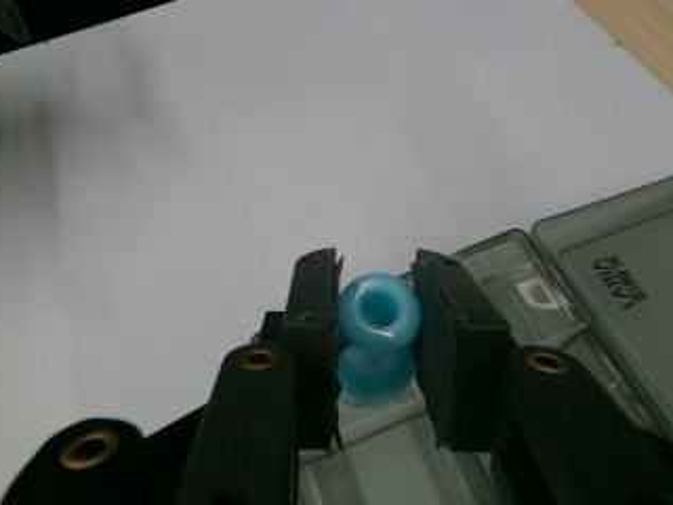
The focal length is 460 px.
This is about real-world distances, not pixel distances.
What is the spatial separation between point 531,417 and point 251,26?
0.361 m

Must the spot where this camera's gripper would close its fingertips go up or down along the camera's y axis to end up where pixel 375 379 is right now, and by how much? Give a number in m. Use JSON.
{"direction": "down", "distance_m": 0.017}

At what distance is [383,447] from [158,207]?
0.187 m

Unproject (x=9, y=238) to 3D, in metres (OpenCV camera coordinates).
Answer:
(-0.200, -0.008, 0.274)

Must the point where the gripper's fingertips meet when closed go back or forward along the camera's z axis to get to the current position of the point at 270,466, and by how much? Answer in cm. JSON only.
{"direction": "back", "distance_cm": 6.6}

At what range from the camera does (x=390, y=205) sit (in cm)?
26.3

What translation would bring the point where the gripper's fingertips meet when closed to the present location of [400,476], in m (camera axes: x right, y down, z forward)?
(0.021, 0.089, 0.085)

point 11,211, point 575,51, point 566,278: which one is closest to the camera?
point 566,278

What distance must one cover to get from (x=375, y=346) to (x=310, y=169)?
20.5 centimetres

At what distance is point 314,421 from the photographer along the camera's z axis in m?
0.070

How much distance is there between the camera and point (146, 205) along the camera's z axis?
0.909ft

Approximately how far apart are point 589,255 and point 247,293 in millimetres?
174

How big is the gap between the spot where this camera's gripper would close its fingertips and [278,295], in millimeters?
136

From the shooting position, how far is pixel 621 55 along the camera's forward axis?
30.2 centimetres

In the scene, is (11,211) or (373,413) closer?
(373,413)

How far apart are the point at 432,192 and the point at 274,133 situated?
0.109 metres

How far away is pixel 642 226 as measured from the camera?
230mm

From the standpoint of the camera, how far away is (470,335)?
0.067m

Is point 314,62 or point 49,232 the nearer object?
point 49,232

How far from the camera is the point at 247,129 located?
0.299 m

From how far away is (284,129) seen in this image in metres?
0.296

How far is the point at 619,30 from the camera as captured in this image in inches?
12.67

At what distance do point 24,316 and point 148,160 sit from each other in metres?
0.117

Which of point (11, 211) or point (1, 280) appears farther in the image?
point (11, 211)

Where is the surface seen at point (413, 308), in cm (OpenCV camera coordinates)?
(1.4, 1.0, 8.6)

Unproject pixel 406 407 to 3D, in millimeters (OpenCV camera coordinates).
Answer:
(32, 71, 208)

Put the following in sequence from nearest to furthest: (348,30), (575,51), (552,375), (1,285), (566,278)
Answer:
(552,375) < (566,278) < (1,285) < (575,51) < (348,30)
